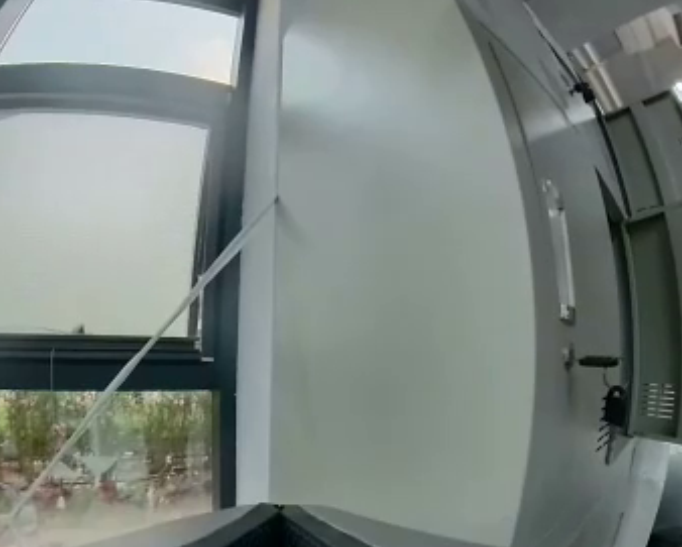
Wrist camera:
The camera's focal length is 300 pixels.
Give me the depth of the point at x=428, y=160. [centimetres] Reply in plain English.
The distance between the lens and the point at x=428, y=160 is 26.6 cm.
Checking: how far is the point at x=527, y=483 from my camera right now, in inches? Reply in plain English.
The range from the camera to the point at x=527, y=483 is 5.9 in.
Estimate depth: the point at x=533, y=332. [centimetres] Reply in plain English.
The point at x=533, y=332 appears at a camera distance of 17.2 cm.
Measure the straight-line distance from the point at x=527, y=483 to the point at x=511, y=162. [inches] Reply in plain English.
The point at x=527, y=483 and the point at x=511, y=162 sit about 8.0 in from each other.
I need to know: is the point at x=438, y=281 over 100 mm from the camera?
yes
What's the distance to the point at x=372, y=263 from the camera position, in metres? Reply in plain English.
The depth of the point at x=372, y=263 is 0.311 m.
